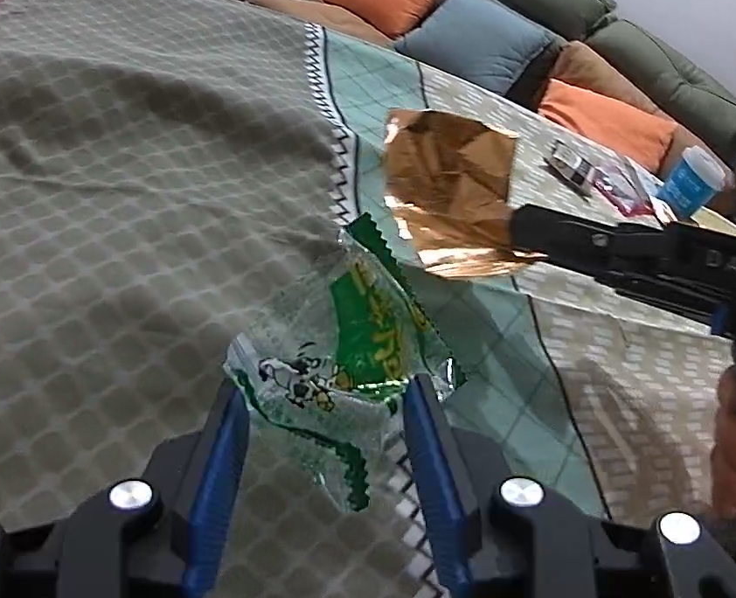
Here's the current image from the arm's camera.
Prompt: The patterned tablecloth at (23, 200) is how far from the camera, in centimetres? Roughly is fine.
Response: The depth is 14 centimetres.

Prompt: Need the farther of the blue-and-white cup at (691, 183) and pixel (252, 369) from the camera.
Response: Looks like the blue-and-white cup at (691, 183).

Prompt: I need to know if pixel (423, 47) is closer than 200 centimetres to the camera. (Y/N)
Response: Y

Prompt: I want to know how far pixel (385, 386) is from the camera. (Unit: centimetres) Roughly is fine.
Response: Roughly 12 centimetres.

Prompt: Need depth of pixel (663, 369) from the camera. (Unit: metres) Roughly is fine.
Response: Somewhere near 0.28 metres.

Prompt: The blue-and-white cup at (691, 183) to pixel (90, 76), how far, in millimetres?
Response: They're about 543 millimetres apart.

